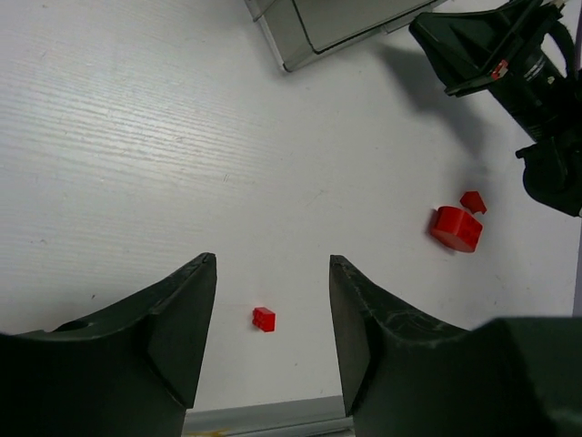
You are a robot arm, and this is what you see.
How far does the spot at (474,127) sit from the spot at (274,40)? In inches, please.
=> roughly 11.7 in
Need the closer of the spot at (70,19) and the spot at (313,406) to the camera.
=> the spot at (70,19)
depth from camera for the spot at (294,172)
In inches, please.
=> roughly 13.4 in
